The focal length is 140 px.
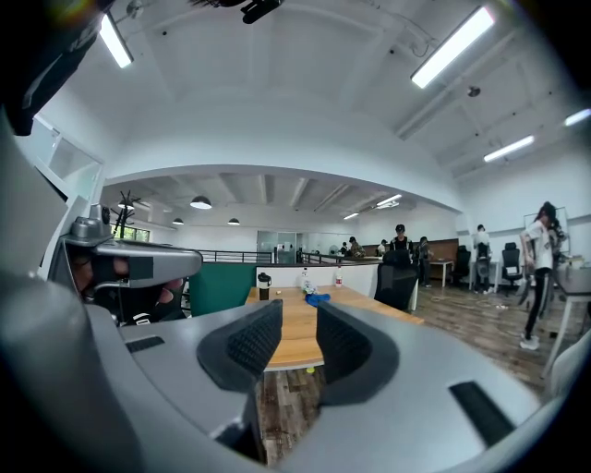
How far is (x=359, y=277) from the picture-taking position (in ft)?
5.109

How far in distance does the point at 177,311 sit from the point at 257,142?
1993mm

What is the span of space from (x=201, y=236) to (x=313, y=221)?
5233mm

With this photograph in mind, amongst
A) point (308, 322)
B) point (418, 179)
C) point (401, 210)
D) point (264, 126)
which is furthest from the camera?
point (401, 210)

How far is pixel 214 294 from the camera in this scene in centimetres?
121.6

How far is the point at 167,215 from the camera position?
4703 millimetres

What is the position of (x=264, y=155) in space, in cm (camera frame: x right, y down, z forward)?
(-40.1, -96.7, 156.9)

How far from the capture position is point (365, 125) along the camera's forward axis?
1.981 metres

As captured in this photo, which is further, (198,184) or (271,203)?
(271,203)

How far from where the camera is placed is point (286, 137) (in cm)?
166.3

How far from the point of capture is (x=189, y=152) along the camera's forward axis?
4.560ft

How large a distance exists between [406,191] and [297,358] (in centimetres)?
275.8

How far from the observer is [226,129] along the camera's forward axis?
1.509 meters

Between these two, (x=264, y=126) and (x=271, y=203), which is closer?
(x=264, y=126)

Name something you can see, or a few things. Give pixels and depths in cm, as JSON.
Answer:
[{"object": "table", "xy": [294, 343], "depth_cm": 50.8}]

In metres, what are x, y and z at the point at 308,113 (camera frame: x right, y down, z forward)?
(0.185, -1.891, 1.778)

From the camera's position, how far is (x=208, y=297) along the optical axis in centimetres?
119.2

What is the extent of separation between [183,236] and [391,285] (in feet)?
24.645
